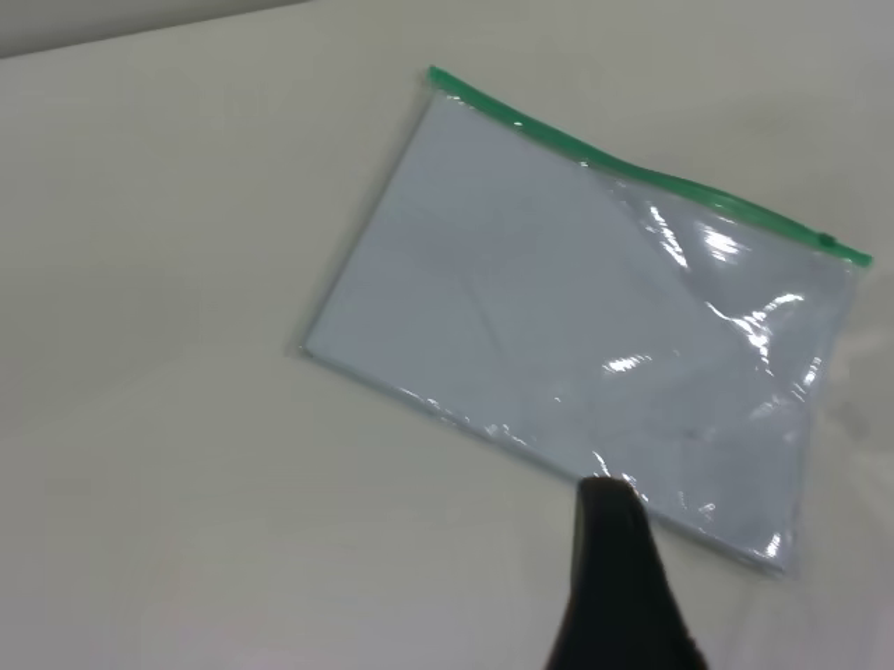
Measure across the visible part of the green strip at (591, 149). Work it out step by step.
Physical size ≈ 33.7 cm
Endpoints: (430, 81), (867, 267)
Size in pixels = sqrt((867 - 430)^2 + (267 - 81)^2) = 475 px
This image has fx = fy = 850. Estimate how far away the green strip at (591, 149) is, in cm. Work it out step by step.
Depth = focal length * physical size / size in pixels = 850 * 33.7 / 475 = 60.3 cm
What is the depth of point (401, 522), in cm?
45.8
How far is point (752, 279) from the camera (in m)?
0.589
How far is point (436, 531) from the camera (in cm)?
46.2
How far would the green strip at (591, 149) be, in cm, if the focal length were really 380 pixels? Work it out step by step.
Depth = focal length * physical size / size in pixels = 380 * 33.7 / 475 = 27.0 cm
